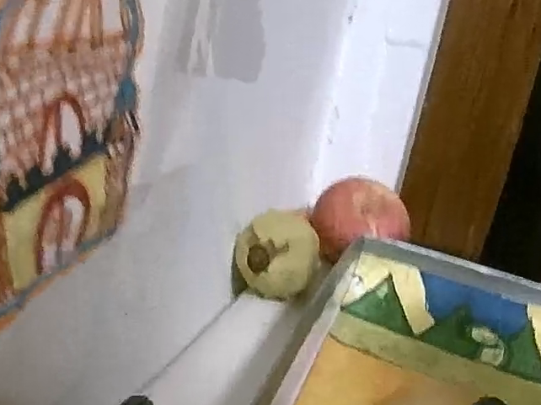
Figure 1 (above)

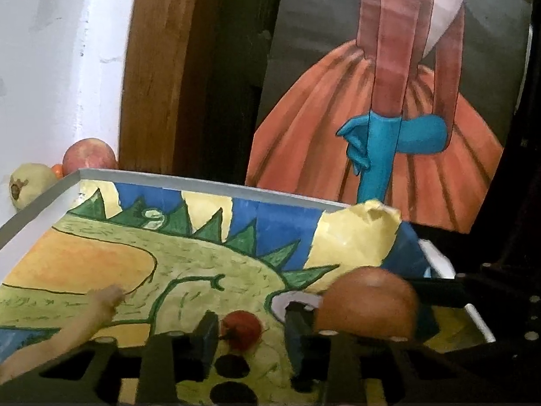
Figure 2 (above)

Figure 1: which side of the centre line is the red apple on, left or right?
right
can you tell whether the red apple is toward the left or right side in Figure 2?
left
